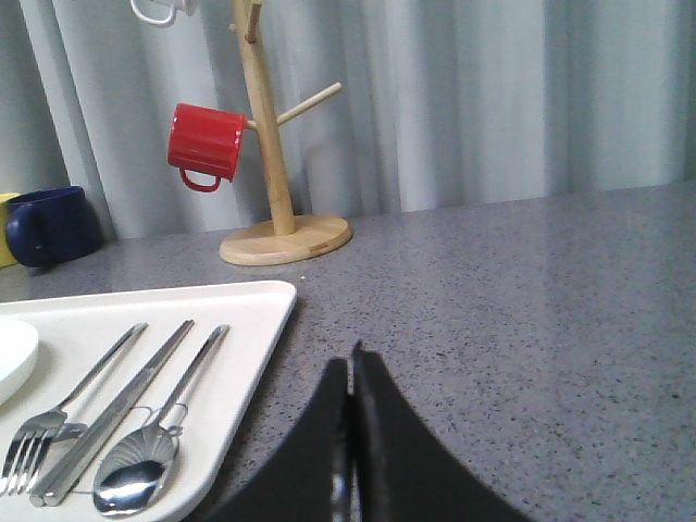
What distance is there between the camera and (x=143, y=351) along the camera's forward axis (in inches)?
15.60

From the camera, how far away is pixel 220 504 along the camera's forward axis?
9.71 inches

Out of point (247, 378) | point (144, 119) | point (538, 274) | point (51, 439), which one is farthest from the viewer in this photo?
point (144, 119)

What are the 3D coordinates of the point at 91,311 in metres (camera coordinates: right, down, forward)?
(-0.224, 0.056, 0.479)

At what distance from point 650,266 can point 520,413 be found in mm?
223

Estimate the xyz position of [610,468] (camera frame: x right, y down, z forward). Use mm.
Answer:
(116, 96, 235)

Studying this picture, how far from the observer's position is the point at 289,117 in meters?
0.571

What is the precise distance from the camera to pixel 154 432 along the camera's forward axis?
0.281 metres

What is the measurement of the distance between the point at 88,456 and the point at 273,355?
0.412 ft

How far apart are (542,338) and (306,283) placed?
0.708 ft

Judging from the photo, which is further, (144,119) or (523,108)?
(144,119)

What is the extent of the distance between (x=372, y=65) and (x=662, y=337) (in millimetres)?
433

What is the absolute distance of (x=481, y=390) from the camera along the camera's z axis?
299 millimetres

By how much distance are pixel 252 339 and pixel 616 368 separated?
236 mm

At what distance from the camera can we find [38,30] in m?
0.653

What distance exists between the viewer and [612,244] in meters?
0.481

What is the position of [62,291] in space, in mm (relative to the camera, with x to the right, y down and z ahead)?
(-286, 44, 547)

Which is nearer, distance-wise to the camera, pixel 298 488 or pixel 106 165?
pixel 298 488

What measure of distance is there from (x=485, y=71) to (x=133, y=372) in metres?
0.487

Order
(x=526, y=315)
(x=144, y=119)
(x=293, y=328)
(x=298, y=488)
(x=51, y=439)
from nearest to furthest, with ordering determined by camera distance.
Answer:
(x=298, y=488), (x=51, y=439), (x=526, y=315), (x=293, y=328), (x=144, y=119)

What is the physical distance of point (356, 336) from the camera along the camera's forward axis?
0.379m

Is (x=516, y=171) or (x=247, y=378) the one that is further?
(x=516, y=171)

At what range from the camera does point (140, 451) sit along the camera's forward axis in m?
0.268
